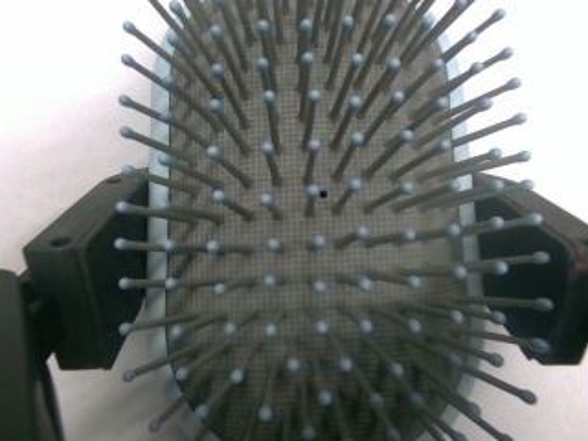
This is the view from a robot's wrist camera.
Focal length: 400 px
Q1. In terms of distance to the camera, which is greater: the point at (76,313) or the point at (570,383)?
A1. The point at (570,383) is further away.

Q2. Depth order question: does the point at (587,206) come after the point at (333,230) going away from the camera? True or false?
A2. True

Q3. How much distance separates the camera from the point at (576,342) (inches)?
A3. Around 2.6 inches.

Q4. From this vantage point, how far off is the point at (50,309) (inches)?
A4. 2.5 inches or so.

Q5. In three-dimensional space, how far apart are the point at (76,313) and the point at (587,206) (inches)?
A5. Approximately 4.9 inches.

